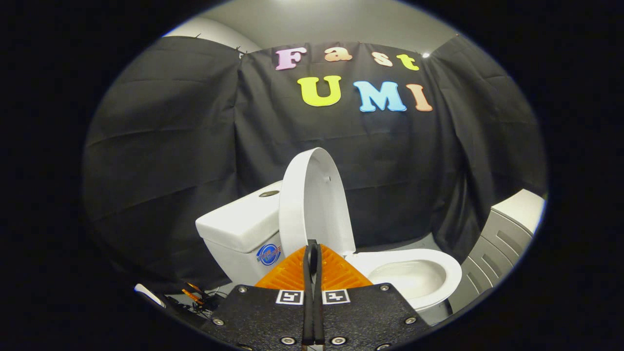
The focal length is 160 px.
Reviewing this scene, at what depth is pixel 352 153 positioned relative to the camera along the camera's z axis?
3.312 feet

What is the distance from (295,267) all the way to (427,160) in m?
1.225

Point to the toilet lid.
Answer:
(314, 204)

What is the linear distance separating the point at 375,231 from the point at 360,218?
175mm

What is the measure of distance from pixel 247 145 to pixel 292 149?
1.058 ft

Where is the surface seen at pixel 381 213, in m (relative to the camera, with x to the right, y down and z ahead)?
(0.447, 0.250, 1.029)

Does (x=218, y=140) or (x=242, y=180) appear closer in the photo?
(x=218, y=140)

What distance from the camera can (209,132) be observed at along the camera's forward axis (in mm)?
816

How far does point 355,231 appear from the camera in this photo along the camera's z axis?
1.057m

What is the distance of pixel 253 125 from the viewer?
1.024m

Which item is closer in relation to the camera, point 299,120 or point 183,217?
point 183,217

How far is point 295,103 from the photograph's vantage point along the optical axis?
100.7 cm

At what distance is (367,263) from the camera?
15.82 inches

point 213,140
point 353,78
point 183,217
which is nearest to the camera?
point 183,217

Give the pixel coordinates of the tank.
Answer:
(239, 229)

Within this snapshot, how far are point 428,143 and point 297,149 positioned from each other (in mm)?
970

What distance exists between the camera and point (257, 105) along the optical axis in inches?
39.06

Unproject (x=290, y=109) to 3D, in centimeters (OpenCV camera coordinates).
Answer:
(-18.9, -58.7, 101.2)

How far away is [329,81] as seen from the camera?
984 millimetres

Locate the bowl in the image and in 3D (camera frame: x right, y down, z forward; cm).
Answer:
[414,275], at (31.9, 35.0, 36.0)
